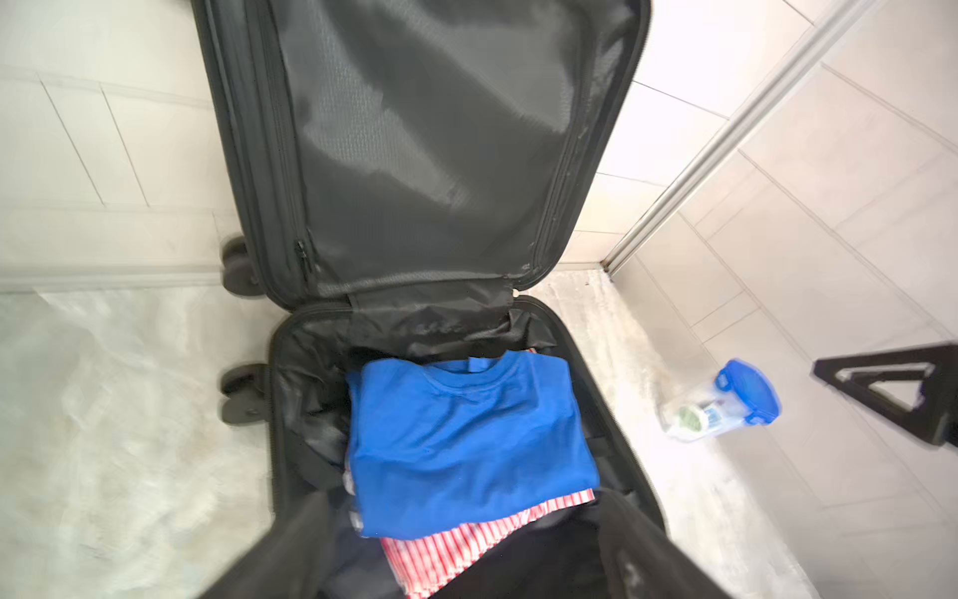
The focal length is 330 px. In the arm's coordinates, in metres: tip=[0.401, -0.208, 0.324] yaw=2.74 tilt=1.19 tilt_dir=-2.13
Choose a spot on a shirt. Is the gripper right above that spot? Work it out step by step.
Shirt: pixel (467, 440)
Going straight down, the gripper lands at: (351, 584)
Gap right in the picture ≈ 0.097 m
Gap up in the picture ≈ 0.119 m
Picture right, in the arm's axes = (cos(yaw), sin(yaw)) = (cos(2.74), sin(2.74)) = (-0.920, 0.391)
Picture up, in the arm's axes = (-sin(yaw), cos(yaw)) = (-0.391, -0.920)
Move = gap right × picture right + gap up × picture up = 0.097 × (-0.920, 0.391) + 0.119 × (-0.391, -0.920) = (-0.136, -0.072) m
Goal = tip + move = (0.401, -0.208) + (-0.136, -0.072) = (0.265, -0.280) m
Length of the move = √((-0.136)² + (-0.072)²) = 0.154 m
Lined up (within 0.02 m)? 0.154 ≥ 0.02, so no
